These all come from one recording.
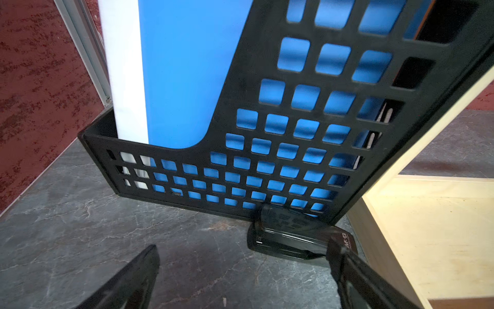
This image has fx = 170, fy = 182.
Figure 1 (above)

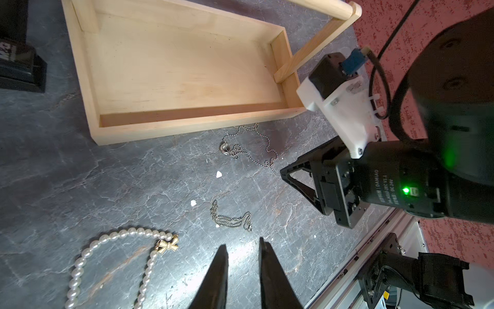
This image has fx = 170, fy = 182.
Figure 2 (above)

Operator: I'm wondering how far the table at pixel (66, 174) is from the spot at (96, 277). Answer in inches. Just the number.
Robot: 3.7
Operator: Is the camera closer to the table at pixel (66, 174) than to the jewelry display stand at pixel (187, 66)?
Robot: yes
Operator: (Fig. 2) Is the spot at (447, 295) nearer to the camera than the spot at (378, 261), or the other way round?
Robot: spot at (447, 295)
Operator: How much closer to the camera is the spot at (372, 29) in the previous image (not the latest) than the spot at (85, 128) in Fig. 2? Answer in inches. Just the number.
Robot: 3.3
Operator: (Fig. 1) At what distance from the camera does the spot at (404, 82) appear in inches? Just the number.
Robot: 3.9
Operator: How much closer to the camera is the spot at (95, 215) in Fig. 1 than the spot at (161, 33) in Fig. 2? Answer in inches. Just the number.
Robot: 1.4
